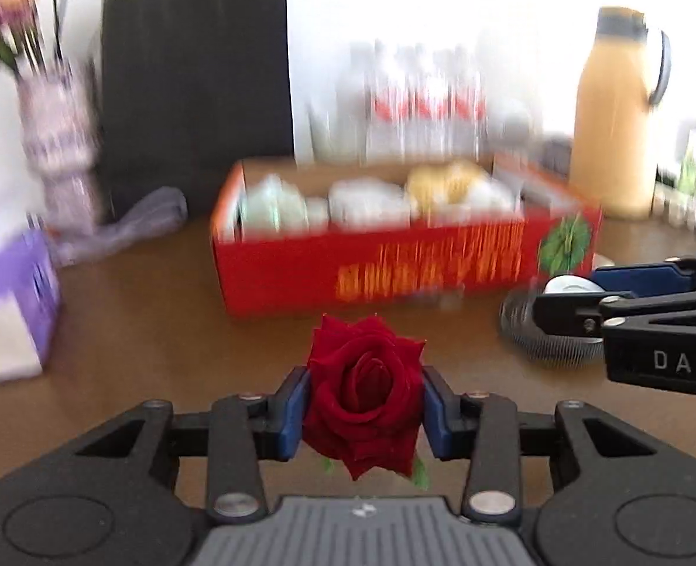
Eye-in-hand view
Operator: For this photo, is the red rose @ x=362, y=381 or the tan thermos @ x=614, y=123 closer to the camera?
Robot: red rose
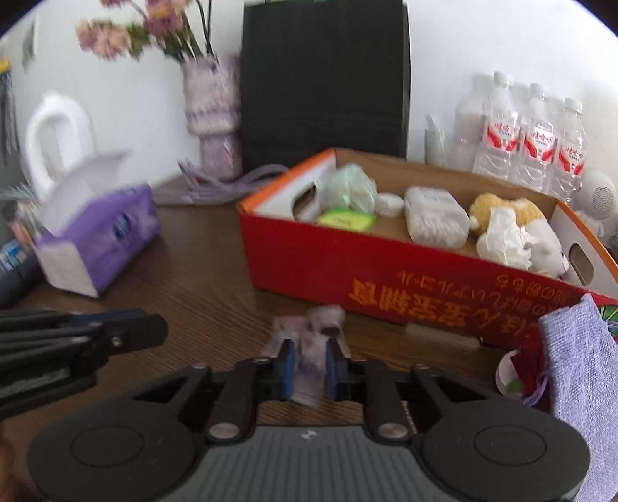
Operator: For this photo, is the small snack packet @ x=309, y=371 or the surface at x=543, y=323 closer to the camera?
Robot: surface at x=543, y=323
